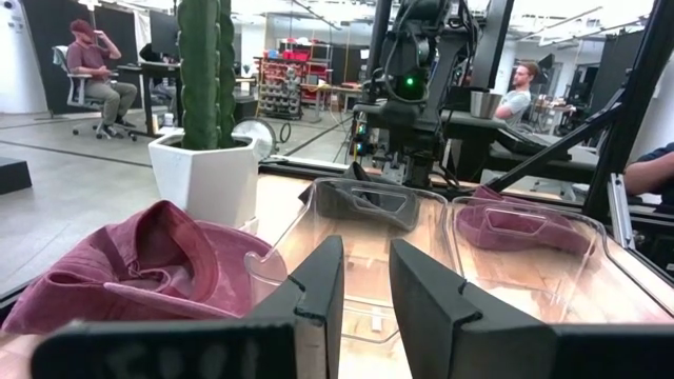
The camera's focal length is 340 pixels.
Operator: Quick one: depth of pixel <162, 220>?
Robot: About 40.7 centimeters from the camera.
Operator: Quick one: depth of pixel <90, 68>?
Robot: About 384.5 centimeters from the camera.
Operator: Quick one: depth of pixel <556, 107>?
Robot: About 380.2 centimeters from the camera.
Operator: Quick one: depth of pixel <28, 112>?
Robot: About 446.2 centimeters from the camera.
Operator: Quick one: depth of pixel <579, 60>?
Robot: About 388.2 centimeters from the camera.
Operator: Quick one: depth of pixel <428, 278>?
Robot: About 7.7 centimeters from the camera.
